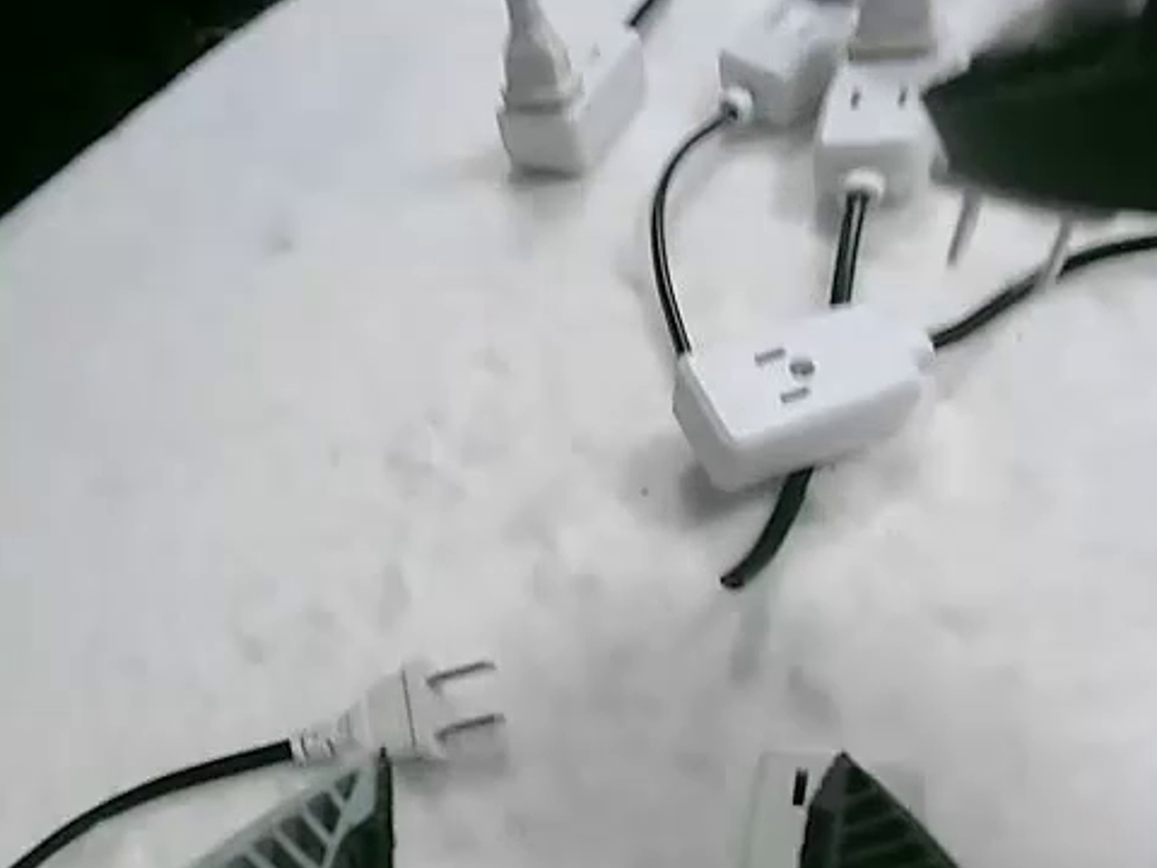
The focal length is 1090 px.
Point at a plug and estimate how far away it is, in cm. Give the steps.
Location: (565, 114)
Edges: (507, 82), (641, 93)
Size in the image = sqrt((641 - 507)^2 + (93 - 82)^2) = 134 px
Real size ≈ 4.0 cm
Depth = focal length * real size / size in the image = 1090 * 4.0 / 134 = 32.5 cm
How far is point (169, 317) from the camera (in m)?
0.350
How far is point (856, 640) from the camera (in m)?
0.230
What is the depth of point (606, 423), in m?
0.275
